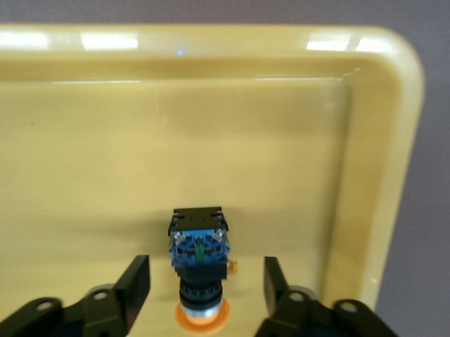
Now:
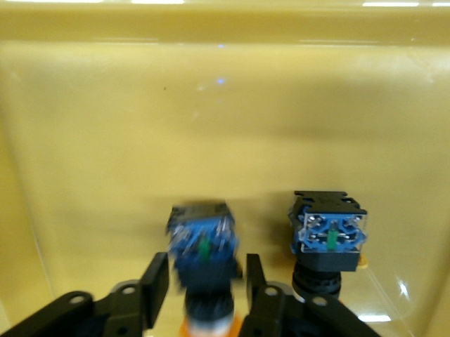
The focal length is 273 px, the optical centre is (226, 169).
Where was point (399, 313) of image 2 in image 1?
hidden
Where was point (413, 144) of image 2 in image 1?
[274, 163]
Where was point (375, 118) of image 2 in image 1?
[236, 141]
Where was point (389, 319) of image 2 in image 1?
hidden
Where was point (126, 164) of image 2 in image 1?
[9, 196]
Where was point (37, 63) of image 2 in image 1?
out of view
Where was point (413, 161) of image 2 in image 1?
[277, 176]
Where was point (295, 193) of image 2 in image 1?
[175, 212]
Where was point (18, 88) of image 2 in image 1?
out of view
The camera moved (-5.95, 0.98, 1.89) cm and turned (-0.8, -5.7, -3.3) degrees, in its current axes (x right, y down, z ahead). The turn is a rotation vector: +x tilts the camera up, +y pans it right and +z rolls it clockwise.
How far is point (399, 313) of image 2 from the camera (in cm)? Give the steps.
Match in image 1: hidden, so can't triangulate
Estimated depth ≈ 20.3 cm
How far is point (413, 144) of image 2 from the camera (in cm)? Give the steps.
Match in image 1: (274, 163)
Lens distortion: small
With the camera's turn undone = (274, 163) rotated by (0.8, 5.7, 3.3) degrees = (303, 163)
Disparity in x = 303 − 413 = -110 px
Pixels from centre = 303 − 226 = 77 px
Depth = (focal length × move right − pixels from centre × move ahead) / disparity = (273 × (-5.95) − 77 × 1.89) / (-110) = (-1624.35 − 145.53) / (-110) = -1769.88 / (-110) = 16.1 cm
